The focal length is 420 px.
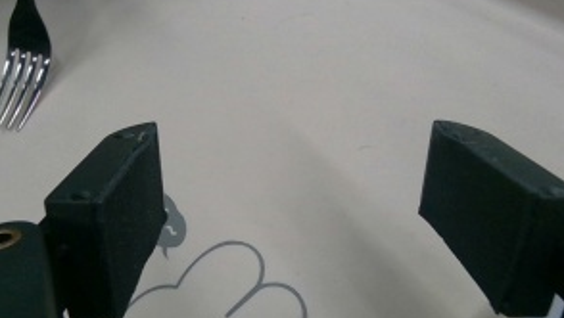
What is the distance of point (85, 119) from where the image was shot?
206mm

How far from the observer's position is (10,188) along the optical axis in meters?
0.193

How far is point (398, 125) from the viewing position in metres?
0.168

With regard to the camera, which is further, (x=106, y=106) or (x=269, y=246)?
(x=106, y=106)

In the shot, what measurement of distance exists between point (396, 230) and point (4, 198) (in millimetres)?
177

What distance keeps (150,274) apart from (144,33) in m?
0.139

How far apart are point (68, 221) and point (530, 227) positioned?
0.250 ft

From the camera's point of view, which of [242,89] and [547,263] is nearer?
[547,263]

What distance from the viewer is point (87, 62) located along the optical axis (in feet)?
0.749

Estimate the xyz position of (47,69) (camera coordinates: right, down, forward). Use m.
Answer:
(-0.132, -0.050, 0.228)

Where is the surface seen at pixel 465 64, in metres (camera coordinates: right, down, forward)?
(0.076, -0.040, 0.177)

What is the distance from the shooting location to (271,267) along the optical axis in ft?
0.490

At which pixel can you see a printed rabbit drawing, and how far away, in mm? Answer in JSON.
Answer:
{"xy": [223, 311], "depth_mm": 145}

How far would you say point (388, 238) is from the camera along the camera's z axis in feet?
0.480

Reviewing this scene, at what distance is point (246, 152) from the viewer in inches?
6.95

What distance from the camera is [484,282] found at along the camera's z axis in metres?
0.083

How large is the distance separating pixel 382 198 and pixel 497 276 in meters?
0.076

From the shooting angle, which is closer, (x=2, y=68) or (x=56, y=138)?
(x=56, y=138)
